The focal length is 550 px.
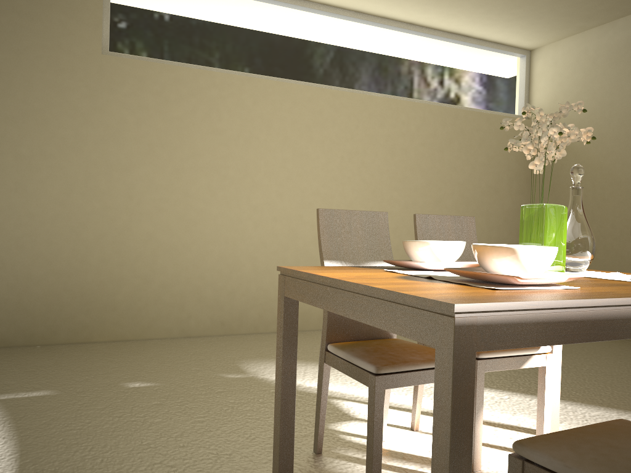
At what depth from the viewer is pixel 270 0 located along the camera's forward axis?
483 centimetres

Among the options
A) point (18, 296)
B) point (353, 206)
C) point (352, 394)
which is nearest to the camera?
point (352, 394)

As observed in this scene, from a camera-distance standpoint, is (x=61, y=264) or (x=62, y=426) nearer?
(x=62, y=426)

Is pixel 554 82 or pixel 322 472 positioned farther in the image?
pixel 554 82

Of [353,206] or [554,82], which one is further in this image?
[554,82]

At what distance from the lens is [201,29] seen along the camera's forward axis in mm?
4581

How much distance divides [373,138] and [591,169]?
2193mm

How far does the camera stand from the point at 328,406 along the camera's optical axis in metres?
2.86

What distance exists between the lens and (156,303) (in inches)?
172

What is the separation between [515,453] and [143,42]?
13.7ft

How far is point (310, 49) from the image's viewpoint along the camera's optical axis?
5004 millimetres

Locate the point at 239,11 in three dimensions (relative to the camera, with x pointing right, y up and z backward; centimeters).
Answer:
(-66, 194, -471)

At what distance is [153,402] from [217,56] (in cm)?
299

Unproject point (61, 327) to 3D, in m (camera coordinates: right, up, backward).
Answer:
(-1.90, -0.68, -4.09)

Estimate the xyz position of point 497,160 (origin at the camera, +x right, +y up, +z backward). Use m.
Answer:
(1.94, 0.81, -5.83)

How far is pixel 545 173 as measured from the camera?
5.88 metres

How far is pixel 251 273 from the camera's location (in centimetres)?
470

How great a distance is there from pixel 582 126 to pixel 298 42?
2.95 meters

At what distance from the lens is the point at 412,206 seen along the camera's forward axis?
5384 mm

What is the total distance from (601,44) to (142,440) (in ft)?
17.6

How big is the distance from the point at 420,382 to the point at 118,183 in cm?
312

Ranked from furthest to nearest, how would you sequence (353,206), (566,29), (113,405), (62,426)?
1. (566,29)
2. (353,206)
3. (113,405)
4. (62,426)

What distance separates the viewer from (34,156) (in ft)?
13.1
